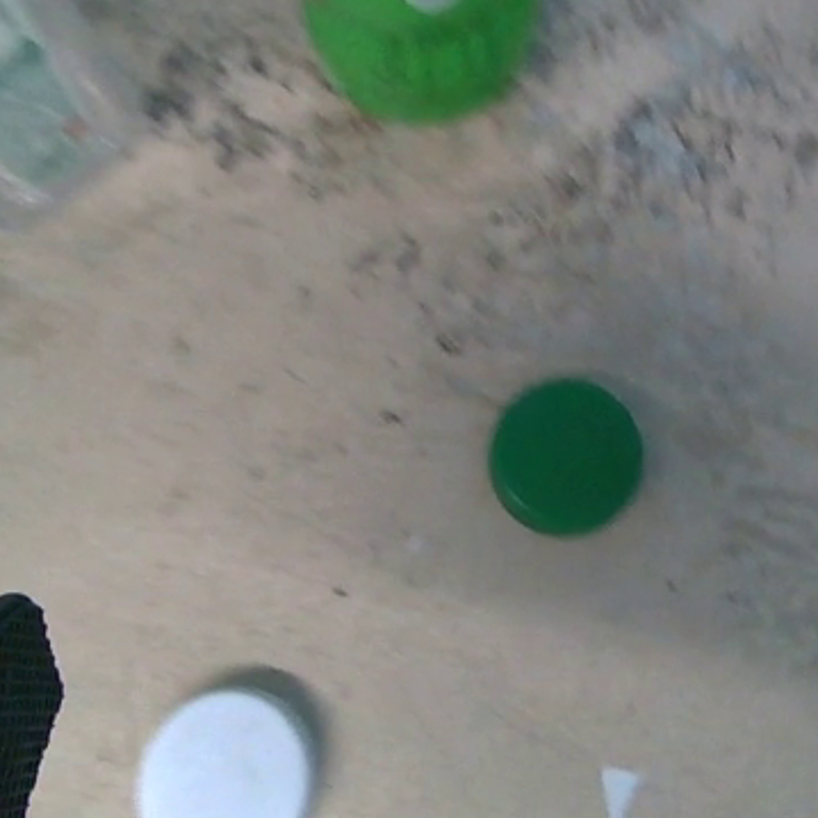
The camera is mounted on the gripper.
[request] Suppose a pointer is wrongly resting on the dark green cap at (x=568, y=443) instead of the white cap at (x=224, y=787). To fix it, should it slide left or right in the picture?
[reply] Left
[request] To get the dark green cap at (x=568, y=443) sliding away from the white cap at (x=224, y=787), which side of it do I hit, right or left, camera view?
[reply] Left
